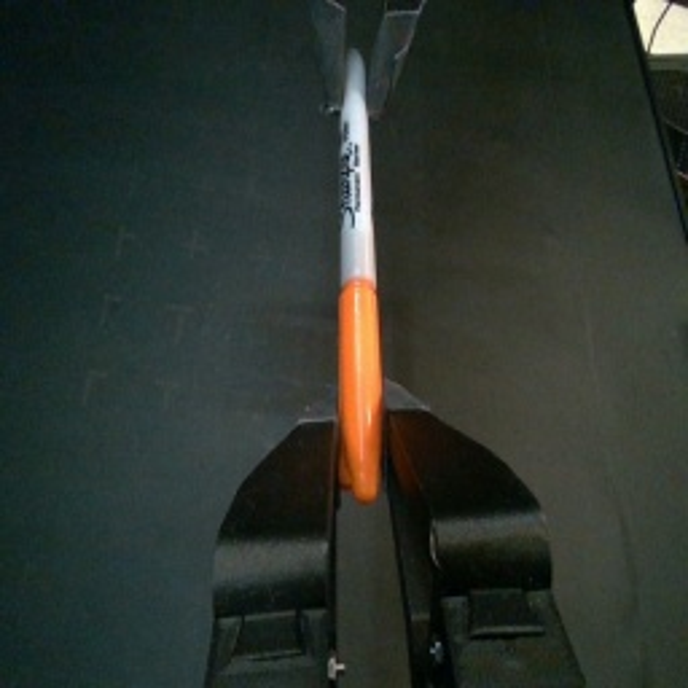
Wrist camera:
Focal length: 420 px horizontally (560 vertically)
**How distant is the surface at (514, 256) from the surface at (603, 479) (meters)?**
0.140 m or so.

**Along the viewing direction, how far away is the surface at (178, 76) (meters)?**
Close to 0.342 m.

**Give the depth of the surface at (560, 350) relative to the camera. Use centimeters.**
Looks like 31.9 cm.

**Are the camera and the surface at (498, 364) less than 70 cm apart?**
yes

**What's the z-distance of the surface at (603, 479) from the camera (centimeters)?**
It's about 29.5 cm away.

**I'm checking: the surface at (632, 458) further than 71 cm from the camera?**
no

